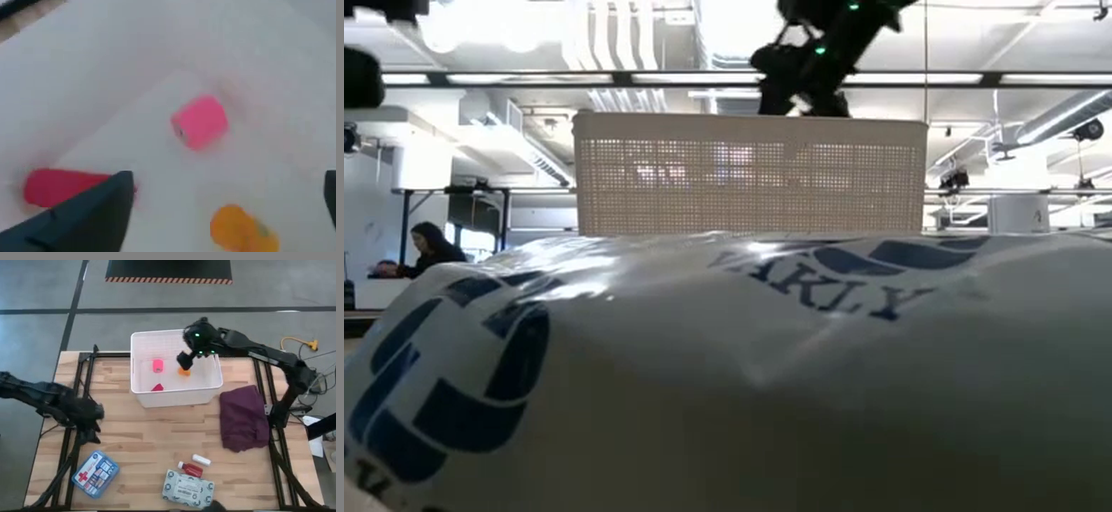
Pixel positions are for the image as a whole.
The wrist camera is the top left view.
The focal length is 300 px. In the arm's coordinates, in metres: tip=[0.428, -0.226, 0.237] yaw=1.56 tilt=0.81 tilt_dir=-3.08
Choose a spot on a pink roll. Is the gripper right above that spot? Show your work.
Pink roll: pixel (199, 122)
Spot straight below the gripper: (235, 248)
Error right in the picture ≈ -0.036 m
Error up in the picture ≈ 0.132 m
Picture right, in the arm's axes = (cos(yaw), sin(yaw)) = (cos(1.56), sin(1.56)) = (0.011, 1.000)
Picture up, in the arm's axes = (-sin(yaw), cos(yaw)) = (-1.000, 0.011)
Move = error right × picture right + error up × picture up = -0.036 × (0.011, 1.000) + 0.132 × (-1.000, 0.011) = (-0.132, -0.035) m
Target = tip + move = (0.428, -0.226) + (-0.132, -0.035) = (0.296, -0.261) m
Distance to move = √((-0.132)² + (-0.035)²) = 0.137 m
Lined up (within 0.02 m)? 0.137 ≥ 0.02, so no
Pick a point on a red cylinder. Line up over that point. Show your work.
Red cylinder: pixel (59, 186)
Spot straight below the gripper: (235, 248)
Error right in the picture ≈ -0.196 m
Error up in the picture ≈ 0.064 m
Picture right, in the arm's axes = (cos(yaw), sin(yaw)) = (cos(1.56), sin(1.56)) = (0.011, 1.000)
Picture up, in the arm's axes = (-sin(yaw), cos(yaw)) = (-1.000, 0.011)
Move = error right × picture right + error up × picture up = -0.196 × (0.011, 1.000) + 0.064 × (-1.000, 0.011) = (-0.066, -0.195) m
Target = tip + move = (0.428, -0.226) + (-0.066, -0.195) = (0.362, -0.421) m
Distance to move = √((-0.066)² + (-0.195)²) = 0.206 m
Lined up already (within 0.02 m)? 0.206 ≥ 0.02, so no
